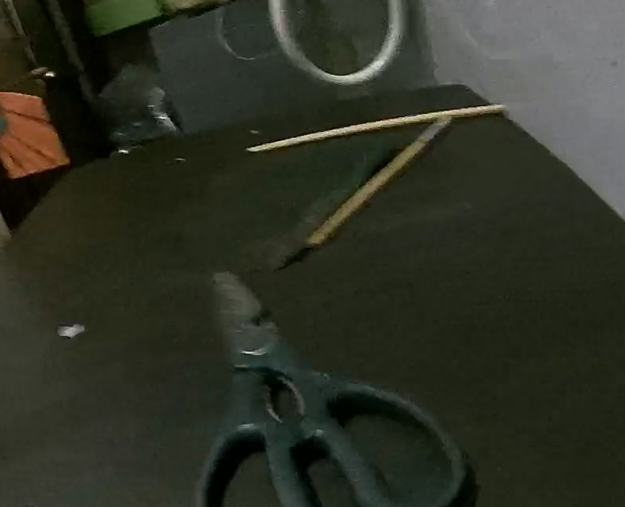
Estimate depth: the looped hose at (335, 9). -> About 848 millimeters.
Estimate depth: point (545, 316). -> About 248 millimeters.
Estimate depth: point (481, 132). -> About 484 millimeters.
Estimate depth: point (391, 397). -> About 213 millimeters.
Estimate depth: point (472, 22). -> About 553 millimeters.
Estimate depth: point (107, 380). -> About 270 millimeters.
